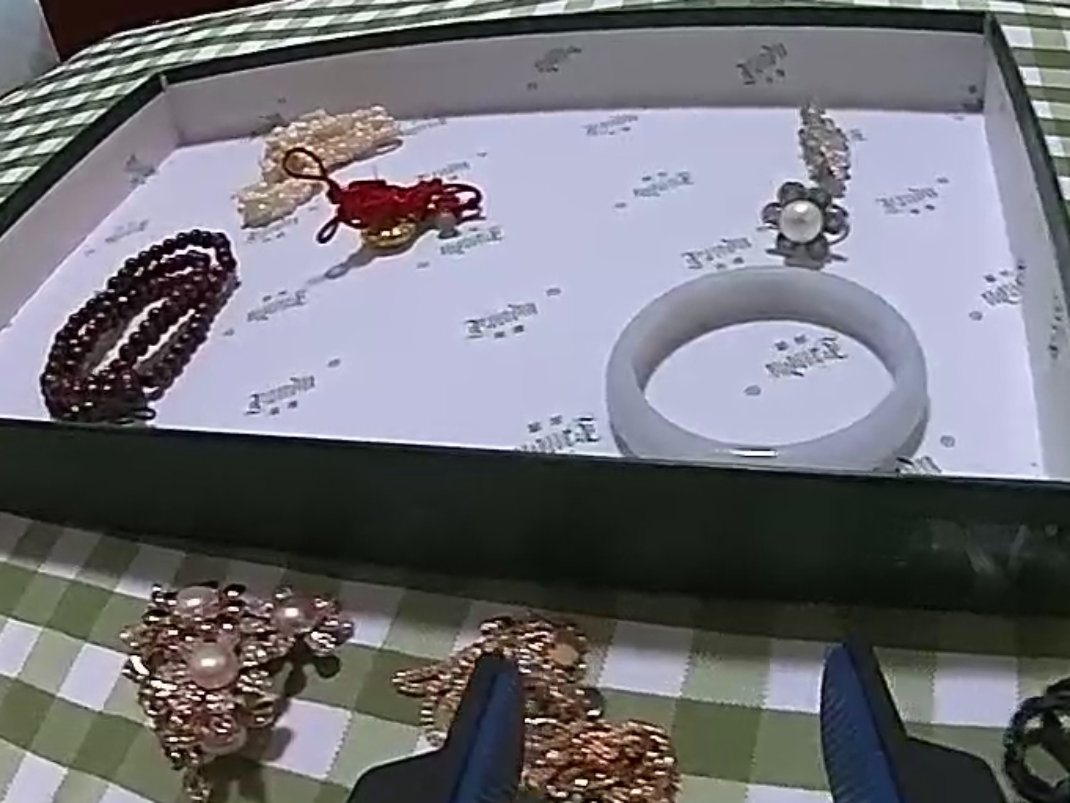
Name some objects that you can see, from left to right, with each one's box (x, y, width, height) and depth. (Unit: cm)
dark red bead bracelet: [39, 229, 198, 195]; 23.5 cm
white pearl necklace: [237, 107, 165, 121]; 31.9 cm
red knotted cord: [283, 146, 201, 98]; 26.5 cm
white jade bangle: [606, 267, 323, 204]; 22.6 cm
silver pearl brooch: [762, 102, 90, 167]; 23.9 cm

